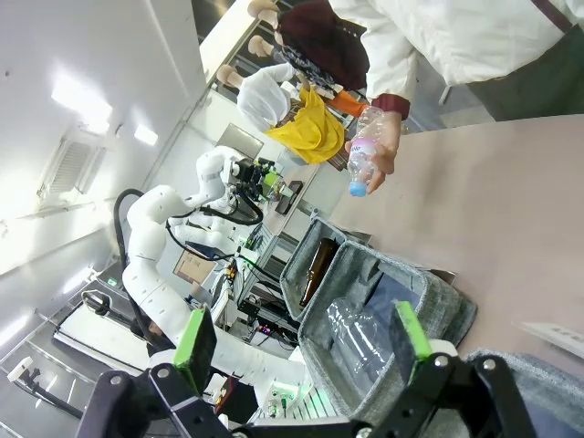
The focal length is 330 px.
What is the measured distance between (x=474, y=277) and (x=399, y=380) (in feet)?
0.600

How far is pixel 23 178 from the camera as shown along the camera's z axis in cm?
190.2

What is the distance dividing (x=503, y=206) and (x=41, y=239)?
3.522 m

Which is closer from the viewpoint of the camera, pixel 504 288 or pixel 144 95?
pixel 504 288

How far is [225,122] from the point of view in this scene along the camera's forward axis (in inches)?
210.14

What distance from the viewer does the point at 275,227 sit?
2.328m

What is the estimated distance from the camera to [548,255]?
1.053ft

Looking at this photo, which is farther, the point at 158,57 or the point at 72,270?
the point at 72,270

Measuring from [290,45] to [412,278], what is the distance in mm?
1764

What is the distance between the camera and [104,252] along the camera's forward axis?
469.4cm

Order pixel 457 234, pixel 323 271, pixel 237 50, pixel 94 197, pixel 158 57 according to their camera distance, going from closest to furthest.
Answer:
pixel 457 234
pixel 323 271
pixel 158 57
pixel 94 197
pixel 237 50

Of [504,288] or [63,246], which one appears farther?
[63,246]

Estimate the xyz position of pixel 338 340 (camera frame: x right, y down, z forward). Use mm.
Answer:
(91, 229, 631)

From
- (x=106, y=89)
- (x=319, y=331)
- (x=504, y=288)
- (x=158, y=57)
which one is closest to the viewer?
(x=504, y=288)

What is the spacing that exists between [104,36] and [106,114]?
886 mm

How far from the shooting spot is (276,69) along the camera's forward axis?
2236mm

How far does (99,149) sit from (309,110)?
6.926ft

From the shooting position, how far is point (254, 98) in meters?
2.266

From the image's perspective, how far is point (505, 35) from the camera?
13.24 inches

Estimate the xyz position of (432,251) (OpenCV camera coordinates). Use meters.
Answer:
(0.244, 0.045, 0.547)

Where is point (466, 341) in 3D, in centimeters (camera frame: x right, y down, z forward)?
(22.9, 15.2, 37.8)

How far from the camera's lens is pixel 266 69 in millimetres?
2252

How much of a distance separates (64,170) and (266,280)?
199.7 cm
